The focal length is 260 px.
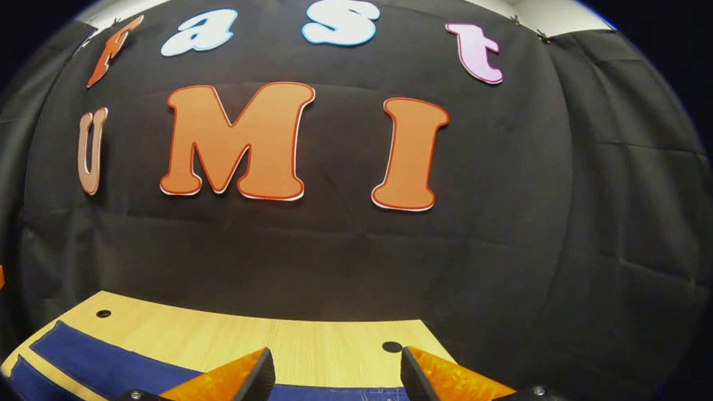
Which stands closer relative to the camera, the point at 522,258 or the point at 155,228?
the point at 155,228

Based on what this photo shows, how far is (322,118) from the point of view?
1.684 feet

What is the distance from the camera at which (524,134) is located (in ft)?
1.878

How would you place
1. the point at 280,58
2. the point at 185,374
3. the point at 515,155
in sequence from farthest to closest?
the point at 515,155 > the point at 280,58 > the point at 185,374

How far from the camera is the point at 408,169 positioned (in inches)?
21.83

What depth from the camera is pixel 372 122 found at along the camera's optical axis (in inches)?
20.82

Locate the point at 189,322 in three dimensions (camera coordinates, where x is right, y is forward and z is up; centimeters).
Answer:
(-45.4, 51.6, -36.0)

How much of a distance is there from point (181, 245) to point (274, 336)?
0.362m

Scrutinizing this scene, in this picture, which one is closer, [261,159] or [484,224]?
[261,159]

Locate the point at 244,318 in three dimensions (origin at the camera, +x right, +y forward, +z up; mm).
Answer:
(-315, 600, -370)

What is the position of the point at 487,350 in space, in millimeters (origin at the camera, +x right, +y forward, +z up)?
(492, 686, -575)

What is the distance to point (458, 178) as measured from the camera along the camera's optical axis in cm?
57.5

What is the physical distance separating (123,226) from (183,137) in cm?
34.6

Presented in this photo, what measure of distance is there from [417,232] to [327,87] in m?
0.423

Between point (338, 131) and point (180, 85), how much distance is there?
0.417 meters

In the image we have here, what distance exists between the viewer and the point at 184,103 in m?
0.457

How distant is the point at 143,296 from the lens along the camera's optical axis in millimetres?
532

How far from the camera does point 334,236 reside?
57.8 centimetres

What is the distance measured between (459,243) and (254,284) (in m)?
0.544

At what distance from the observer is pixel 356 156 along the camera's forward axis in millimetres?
540

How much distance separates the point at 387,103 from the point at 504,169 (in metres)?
0.346

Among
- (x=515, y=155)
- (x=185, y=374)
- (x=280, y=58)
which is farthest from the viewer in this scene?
(x=515, y=155)

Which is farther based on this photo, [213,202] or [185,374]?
[213,202]
